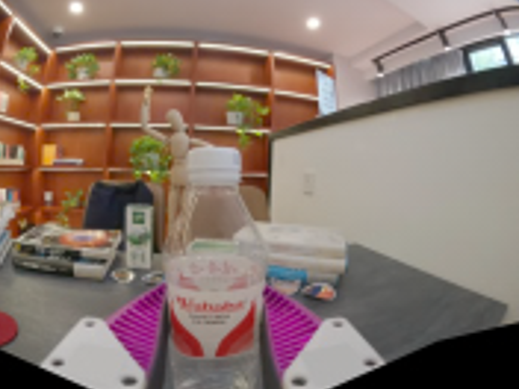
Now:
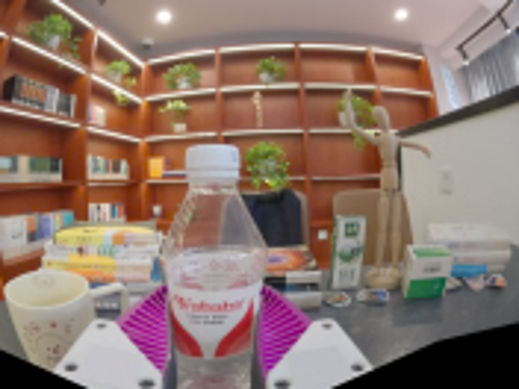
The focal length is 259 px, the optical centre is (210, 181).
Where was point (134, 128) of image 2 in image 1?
[33, 114]
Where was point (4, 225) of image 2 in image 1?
out of view
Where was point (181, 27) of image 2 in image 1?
[90, 19]
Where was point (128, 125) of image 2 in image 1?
[28, 111]
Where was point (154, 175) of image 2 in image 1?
[47, 162]
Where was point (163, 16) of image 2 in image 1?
[76, 7]
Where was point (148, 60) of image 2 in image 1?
[56, 48]
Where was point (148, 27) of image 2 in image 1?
[61, 16]
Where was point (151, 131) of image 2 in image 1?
[48, 118]
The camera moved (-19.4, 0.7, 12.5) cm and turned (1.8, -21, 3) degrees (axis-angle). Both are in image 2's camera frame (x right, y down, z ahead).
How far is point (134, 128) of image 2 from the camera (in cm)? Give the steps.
Match in image 1: (33, 114)
Lens distortion: too large to triangulate
Estimated depth ≈ 262.5 cm
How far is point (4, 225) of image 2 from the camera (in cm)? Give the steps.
Match in image 1: out of view, so can't triangulate
Estimated depth ≈ 107.6 cm
